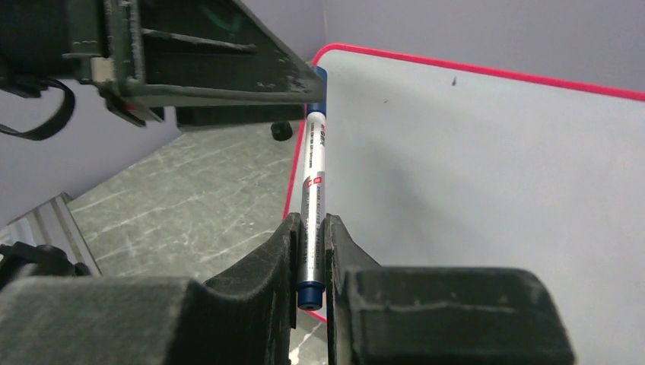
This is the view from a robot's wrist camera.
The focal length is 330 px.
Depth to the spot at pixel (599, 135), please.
approx. 23.5 centimetres
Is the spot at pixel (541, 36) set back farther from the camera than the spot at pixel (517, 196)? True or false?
true
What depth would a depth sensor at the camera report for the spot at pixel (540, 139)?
approx. 25.2 centimetres
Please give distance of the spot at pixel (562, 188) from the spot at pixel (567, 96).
approx. 6.9 centimetres
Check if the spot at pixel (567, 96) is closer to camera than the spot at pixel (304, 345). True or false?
true
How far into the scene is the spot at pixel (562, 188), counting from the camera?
approx. 25.0 centimetres
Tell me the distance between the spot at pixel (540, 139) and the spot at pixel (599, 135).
approx. 3.7 centimetres
